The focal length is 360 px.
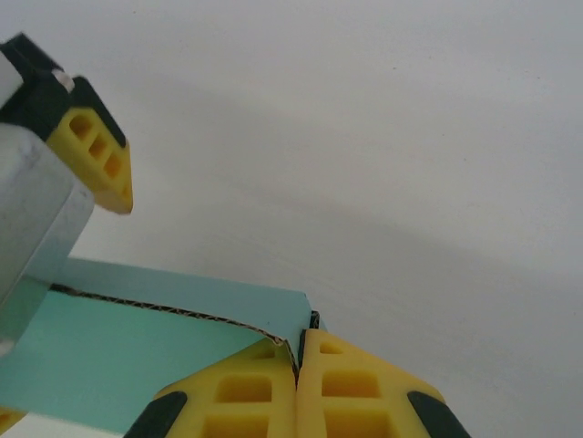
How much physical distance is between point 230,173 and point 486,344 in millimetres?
197

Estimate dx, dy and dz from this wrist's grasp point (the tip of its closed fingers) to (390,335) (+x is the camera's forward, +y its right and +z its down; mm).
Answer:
(103, 53, 29)

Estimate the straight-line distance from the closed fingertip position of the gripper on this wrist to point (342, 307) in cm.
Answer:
11.9

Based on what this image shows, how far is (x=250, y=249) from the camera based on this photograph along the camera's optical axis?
23.6cm

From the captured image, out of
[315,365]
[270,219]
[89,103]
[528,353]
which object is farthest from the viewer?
[270,219]

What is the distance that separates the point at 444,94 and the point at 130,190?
8.83 inches

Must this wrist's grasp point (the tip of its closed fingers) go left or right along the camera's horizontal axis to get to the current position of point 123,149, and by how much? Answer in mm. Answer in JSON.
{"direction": "left", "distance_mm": 75}

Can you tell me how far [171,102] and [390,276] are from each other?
24.0cm

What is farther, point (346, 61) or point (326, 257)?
point (346, 61)

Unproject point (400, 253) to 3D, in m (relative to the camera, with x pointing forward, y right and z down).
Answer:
(0.216, 0.065, 0.021)

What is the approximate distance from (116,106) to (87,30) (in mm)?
147

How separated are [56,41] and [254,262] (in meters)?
0.378

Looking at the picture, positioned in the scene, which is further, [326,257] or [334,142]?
[334,142]

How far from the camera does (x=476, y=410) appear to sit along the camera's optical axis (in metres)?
0.173

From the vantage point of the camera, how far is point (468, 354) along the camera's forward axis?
0.184 m

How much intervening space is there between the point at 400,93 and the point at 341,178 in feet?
0.281

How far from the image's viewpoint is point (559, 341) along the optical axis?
0.179 m

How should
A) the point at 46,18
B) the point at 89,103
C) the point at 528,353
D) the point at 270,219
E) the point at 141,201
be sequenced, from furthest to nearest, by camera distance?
the point at 46,18 > the point at 141,201 > the point at 270,219 > the point at 528,353 > the point at 89,103

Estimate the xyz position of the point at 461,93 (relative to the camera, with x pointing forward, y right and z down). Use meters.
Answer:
(0.258, 0.123, -0.091)

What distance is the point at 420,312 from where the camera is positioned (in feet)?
0.651

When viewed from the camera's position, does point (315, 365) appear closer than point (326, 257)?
Yes

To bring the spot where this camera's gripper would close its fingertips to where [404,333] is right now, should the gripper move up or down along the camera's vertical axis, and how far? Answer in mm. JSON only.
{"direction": "down", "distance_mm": 28}

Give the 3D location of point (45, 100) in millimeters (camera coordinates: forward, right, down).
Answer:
(119, -84, -40)

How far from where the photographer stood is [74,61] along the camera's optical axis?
0.377m

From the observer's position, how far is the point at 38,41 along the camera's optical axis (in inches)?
16.13

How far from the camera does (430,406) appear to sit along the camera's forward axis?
0.059 metres

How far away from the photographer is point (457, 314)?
0.194m
